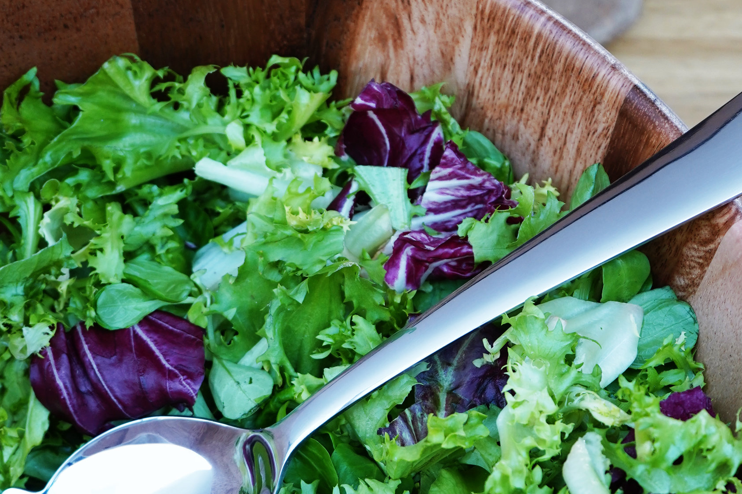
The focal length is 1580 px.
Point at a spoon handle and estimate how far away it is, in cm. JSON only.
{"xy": [647, 202], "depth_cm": 35.2}
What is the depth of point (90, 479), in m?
0.377
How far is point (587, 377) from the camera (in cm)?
34.6
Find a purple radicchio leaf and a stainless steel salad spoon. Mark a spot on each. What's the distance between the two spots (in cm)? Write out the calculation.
Purple radicchio leaf: at (119, 371), depth ≈ 38.3 cm
Stainless steel salad spoon: at (235, 478), depth ≈ 37.5 cm
Offset in the image plane ≈ 3.9 cm
Depth offset = 38.3 − 37.5 = 0.8 cm
Total distance = √(offset in the image plane² + depth offset²) = √(3.9² + 0.8²) = 4.0 cm
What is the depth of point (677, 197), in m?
0.351
